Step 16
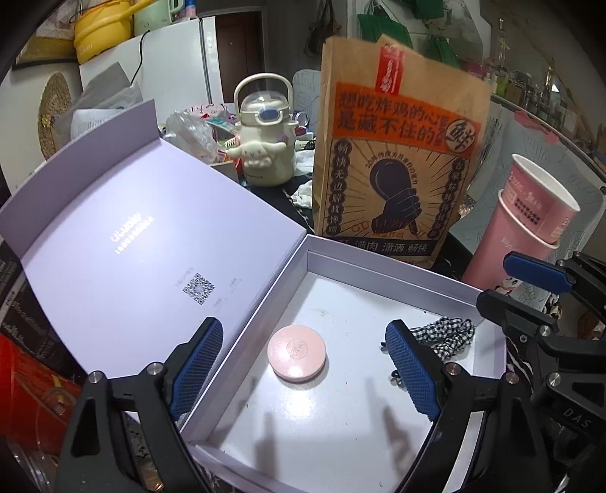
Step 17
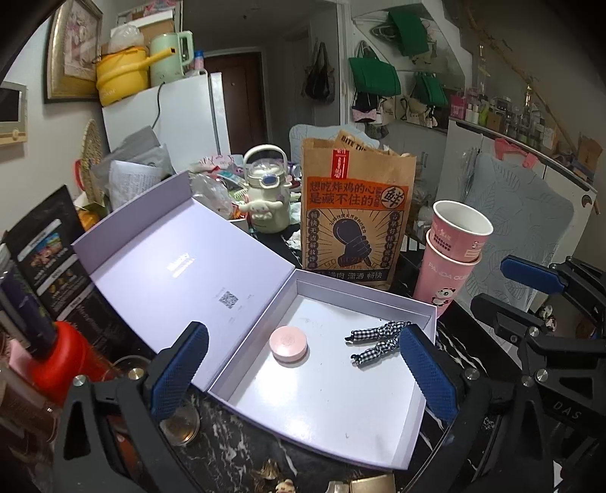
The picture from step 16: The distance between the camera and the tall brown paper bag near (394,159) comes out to 17.5 centimetres.
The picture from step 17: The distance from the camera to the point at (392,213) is 30.2 centimetres.
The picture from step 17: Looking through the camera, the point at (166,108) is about 64.4 centimetres away.
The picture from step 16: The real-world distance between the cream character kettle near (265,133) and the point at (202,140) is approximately 9.4 centimetres.
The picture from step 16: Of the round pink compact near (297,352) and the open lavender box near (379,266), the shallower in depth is the round pink compact.
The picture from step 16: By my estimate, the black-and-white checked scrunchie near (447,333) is 18.6 centimetres from the camera.
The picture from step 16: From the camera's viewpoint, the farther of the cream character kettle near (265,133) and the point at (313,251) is the cream character kettle near (265,133).
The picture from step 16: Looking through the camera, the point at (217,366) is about 14.2 centimetres away.
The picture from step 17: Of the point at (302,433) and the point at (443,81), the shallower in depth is the point at (302,433).
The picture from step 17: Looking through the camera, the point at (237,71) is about 267.6 centimetres away.
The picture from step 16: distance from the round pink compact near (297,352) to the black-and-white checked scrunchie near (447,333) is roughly 14.6 centimetres
